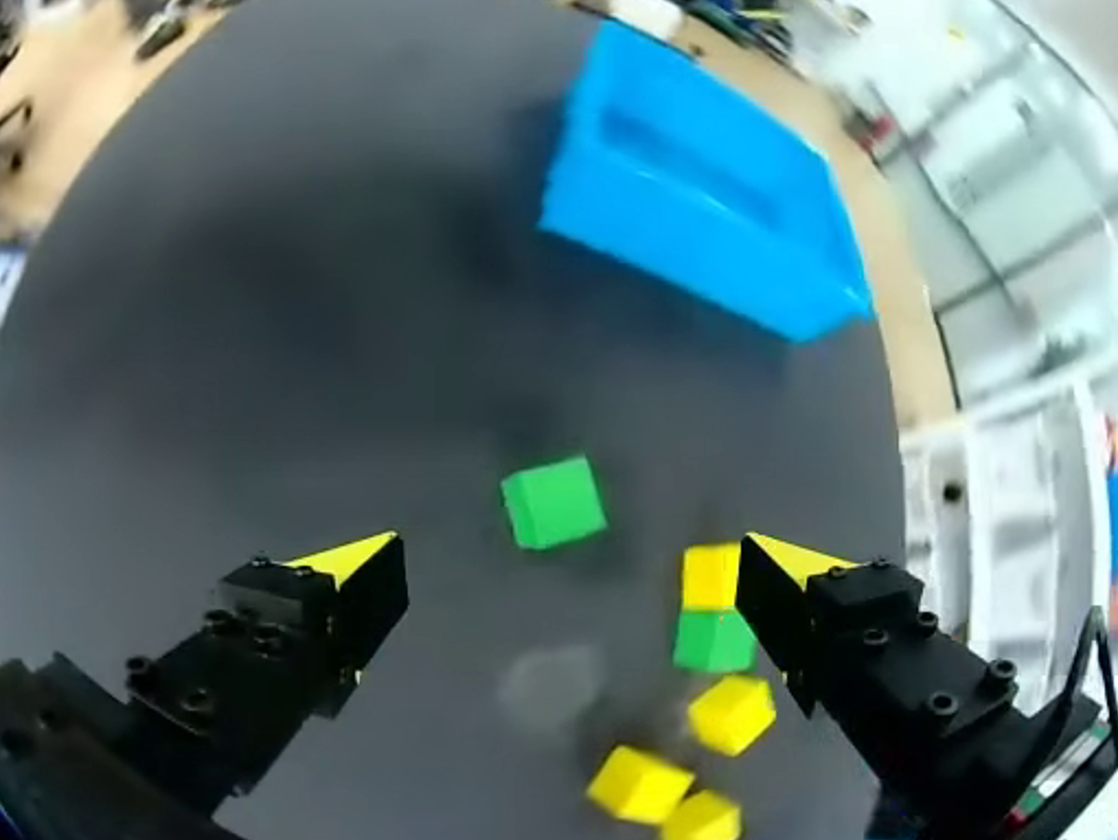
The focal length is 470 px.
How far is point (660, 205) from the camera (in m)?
0.220
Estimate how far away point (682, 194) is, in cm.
21.0
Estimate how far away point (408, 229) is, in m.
0.209
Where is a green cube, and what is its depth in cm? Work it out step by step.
Location: (553, 498)
Endpoints: (542, 465), (564, 543)
Size in pixels = sqrt((564 - 542)**2 + (543 - 465)**2) = 81 px
Actual size ~ 3.1 cm
Depth = focal length * actual size / size in pixels = 470 * 3.1 / 81 = 18.0 cm
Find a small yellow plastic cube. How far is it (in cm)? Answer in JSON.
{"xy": [709, 564], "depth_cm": 20.7}
